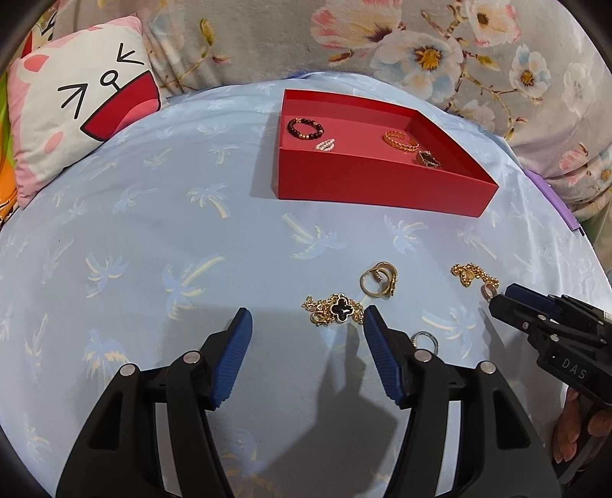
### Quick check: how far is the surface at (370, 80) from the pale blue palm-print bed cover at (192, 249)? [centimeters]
49.4

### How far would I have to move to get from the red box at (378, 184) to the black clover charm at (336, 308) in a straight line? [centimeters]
11.7

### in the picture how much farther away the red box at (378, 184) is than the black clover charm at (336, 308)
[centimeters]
5.7

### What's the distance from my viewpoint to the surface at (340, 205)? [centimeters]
20.6

